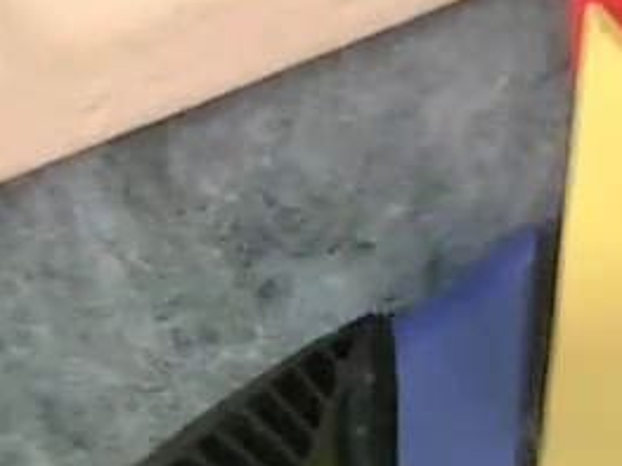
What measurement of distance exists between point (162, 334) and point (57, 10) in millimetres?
49

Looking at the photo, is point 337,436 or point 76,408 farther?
point 76,408

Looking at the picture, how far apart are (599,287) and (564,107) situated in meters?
0.023

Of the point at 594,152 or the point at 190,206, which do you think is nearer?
the point at 594,152

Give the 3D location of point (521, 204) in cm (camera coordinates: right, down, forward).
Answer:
(2.8, -0.4, 14.0)

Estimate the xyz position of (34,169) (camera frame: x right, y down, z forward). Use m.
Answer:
(-0.036, -0.009, 0.146)

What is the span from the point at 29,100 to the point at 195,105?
0.78 inches

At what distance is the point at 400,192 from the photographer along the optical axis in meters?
0.142

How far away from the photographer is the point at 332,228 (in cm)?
14.5

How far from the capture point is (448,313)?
144 millimetres

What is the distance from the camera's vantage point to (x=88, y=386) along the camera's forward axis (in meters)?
0.164

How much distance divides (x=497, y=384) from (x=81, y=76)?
6.8cm

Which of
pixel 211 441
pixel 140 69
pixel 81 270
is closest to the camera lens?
pixel 211 441

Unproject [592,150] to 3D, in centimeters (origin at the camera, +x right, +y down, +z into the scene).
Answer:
(3.3, -1.0, 12.4)

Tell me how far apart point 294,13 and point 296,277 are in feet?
0.129

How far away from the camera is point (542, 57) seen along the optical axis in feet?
0.425

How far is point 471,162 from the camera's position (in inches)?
5.43

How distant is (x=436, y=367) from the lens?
149 mm

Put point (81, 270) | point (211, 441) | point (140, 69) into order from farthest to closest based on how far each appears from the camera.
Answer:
point (81, 270), point (140, 69), point (211, 441)

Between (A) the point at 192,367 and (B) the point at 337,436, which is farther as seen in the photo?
(A) the point at 192,367

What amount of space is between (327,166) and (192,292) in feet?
0.091

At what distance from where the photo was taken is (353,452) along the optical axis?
0.383 feet

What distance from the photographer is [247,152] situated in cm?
14.1
